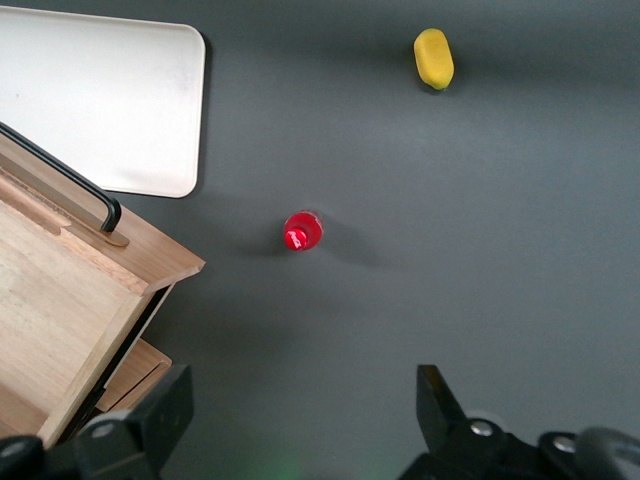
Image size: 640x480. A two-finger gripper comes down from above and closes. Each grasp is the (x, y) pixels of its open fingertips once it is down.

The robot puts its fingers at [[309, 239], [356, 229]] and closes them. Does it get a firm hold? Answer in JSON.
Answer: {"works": false, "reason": "finger_hits_object"}

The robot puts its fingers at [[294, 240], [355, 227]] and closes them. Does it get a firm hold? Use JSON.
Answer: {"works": false, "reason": "finger_hits_object"}

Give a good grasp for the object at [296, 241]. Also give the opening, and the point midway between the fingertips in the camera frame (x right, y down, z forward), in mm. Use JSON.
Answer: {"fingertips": [[278, 248], [322, 222]], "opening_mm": 65, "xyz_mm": [-31, -7, 492]}

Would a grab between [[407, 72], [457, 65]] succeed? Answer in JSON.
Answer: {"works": true}

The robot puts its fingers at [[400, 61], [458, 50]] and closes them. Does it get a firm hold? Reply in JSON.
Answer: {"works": true}

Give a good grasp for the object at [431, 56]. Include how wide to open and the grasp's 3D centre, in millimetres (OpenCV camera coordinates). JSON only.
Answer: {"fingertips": [[403, 66], [457, 60]], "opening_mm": 83, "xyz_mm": [164, -274, 593]}

